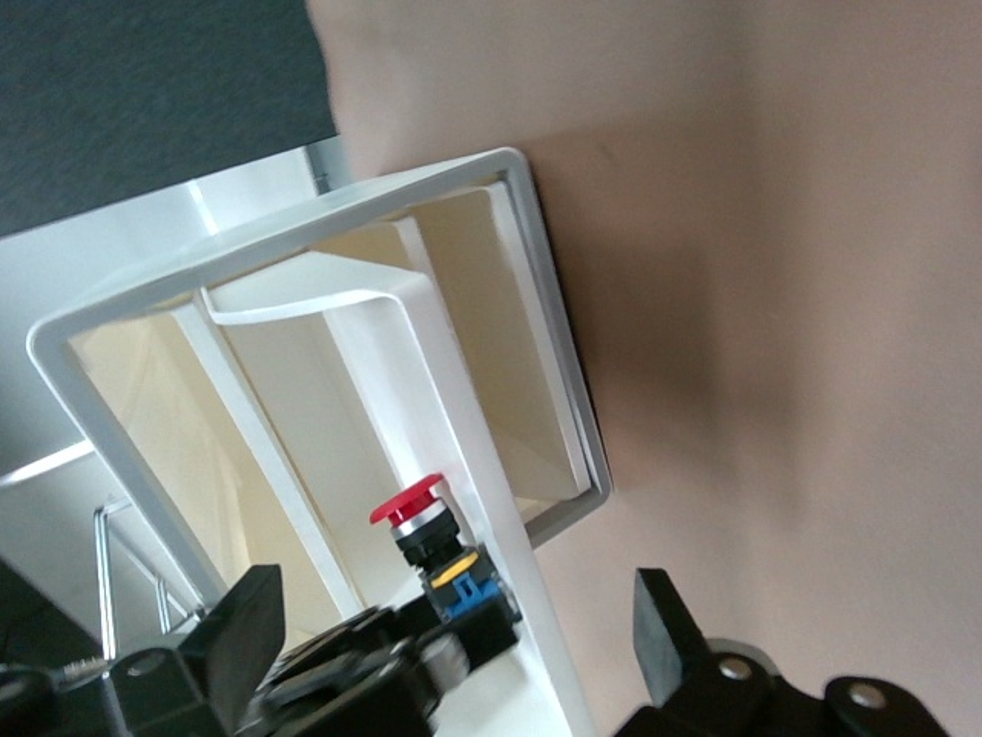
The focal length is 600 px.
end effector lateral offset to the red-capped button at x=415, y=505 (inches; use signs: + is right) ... -1.1
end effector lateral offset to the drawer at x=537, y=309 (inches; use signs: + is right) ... 1.5
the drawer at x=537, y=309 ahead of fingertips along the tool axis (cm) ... 26.1
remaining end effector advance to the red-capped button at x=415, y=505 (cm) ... 10.8
